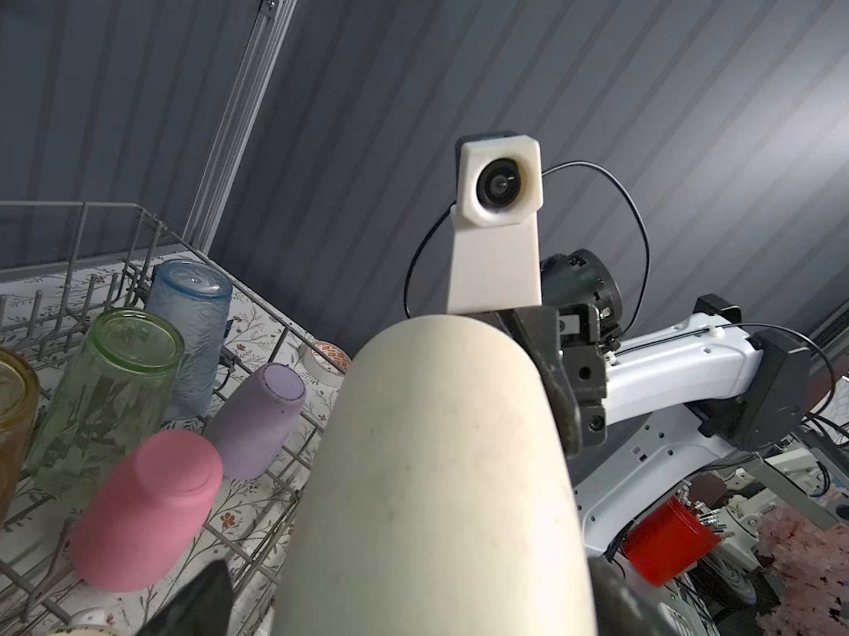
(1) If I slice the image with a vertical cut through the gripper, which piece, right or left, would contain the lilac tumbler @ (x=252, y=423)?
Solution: left
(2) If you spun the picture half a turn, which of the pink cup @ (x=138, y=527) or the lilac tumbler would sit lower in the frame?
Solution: the lilac tumbler
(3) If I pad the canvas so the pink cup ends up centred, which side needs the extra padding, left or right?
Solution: left
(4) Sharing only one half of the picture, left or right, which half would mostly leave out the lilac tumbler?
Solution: right
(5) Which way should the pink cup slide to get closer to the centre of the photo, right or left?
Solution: right
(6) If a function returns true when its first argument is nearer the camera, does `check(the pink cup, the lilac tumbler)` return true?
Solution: yes
